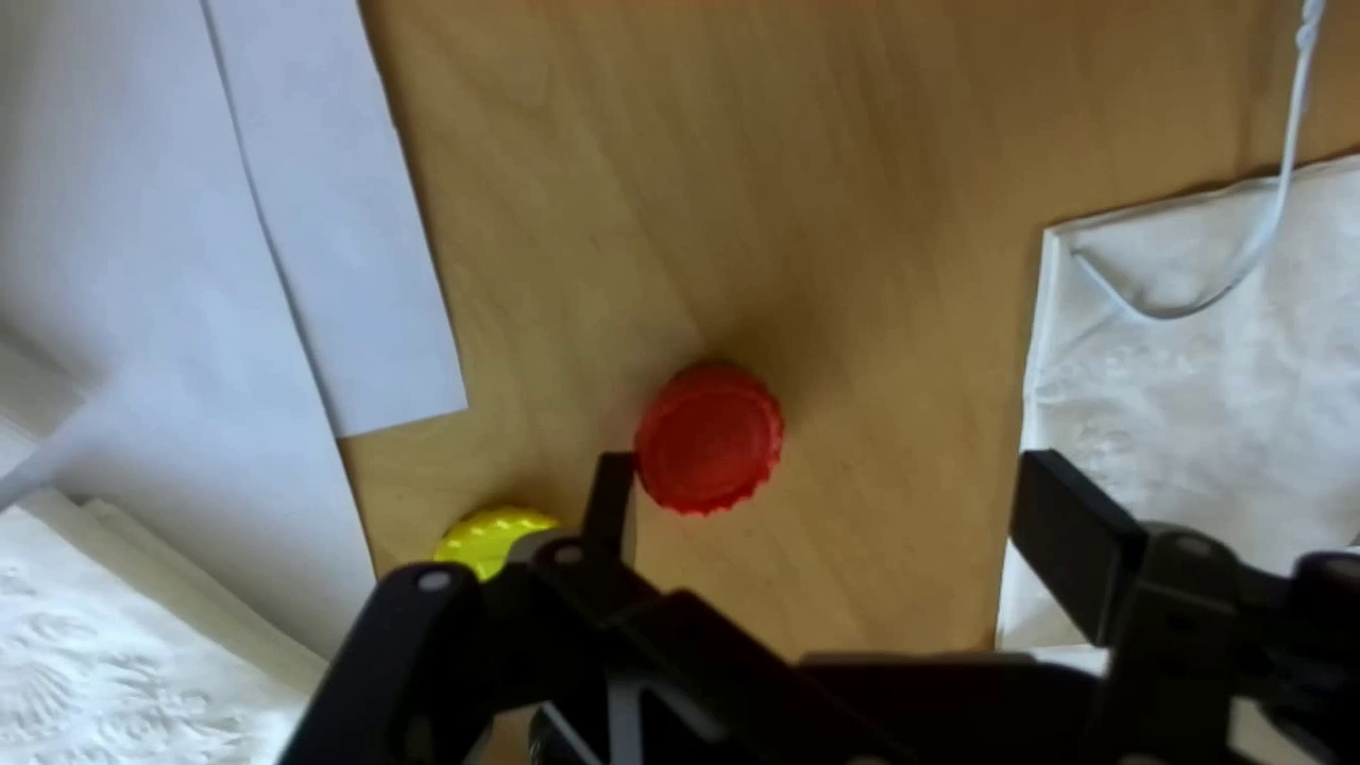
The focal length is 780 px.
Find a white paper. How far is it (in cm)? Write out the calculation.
Position in the image: (300, 72)
Edges: (265, 224), (409, 183)
Apparent size = √((409 − 265)² + (224 − 183)²) = 150 px
Real size ≈ 2.3 cm
Depth = focal length × real size / apparent size = 780 × 2.3 / 150 = 12.0 cm
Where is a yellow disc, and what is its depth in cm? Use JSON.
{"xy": [474, 545], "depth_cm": 16.0}
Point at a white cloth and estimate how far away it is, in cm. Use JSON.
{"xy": [153, 676], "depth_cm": 14.3}
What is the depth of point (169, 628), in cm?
14.0
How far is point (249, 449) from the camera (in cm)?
14.0
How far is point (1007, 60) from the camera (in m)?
0.15
